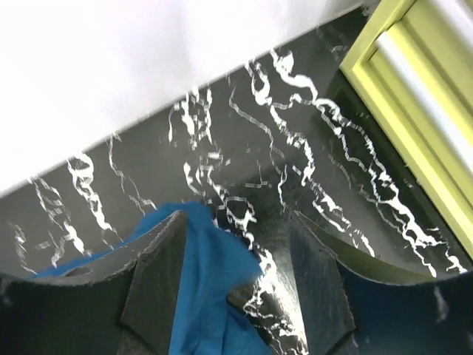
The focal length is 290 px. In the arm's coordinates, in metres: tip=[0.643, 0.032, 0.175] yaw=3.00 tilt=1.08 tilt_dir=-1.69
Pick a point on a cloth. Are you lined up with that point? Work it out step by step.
Cloth: pixel (209, 327)
Where the gripper would land if lowered straight down: (245, 230)
Offset right in the image ≈ -0.034 m
Offset up in the image ≈ -0.091 m
Image right, in the arm's axes = (cos(yaw), sin(yaw)) = (cos(3.00), sin(3.00)) = (-0.990, 0.141)
Image up, in the arm's axes = (-sin(yaw), cos(yaw)) = (-0.141, -0.990)
Move = offset right * image right + offset up * image up = -0.034 * (-0.990, 0.141) + (-0.091) * (-0.141, -0.990) = (0.046, 0.085) m
Goal = tip + move = (0.643, 0.032) + (0.046, 0.085) = (0.689, 0.117) m
Length of the move = sqrt(0.046^2 + 0.085^2) = 0.097 m
Lined up (within 0.02 m)? 0.097 >= 0.02, so no
